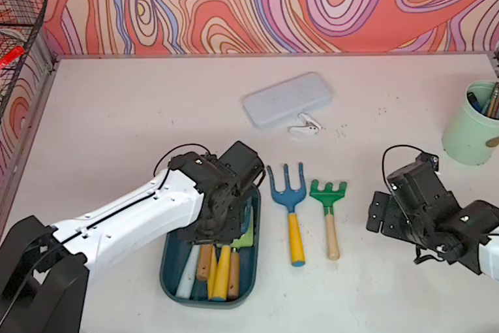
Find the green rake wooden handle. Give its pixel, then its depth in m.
(329, 196), 0.974 m
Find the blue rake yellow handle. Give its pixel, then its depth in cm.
(293, 198), 97.2 cm
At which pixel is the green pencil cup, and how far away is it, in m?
(479, 123), 0.927 m
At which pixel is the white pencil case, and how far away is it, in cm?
(281, 101), 112.1 cm
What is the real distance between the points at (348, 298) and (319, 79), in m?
0.510
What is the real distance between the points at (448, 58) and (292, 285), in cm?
74.6
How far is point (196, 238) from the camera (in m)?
0.754
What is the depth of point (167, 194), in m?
0.566
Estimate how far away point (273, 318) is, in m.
0.835
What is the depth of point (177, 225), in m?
0.573
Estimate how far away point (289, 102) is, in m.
1.121
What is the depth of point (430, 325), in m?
0.829
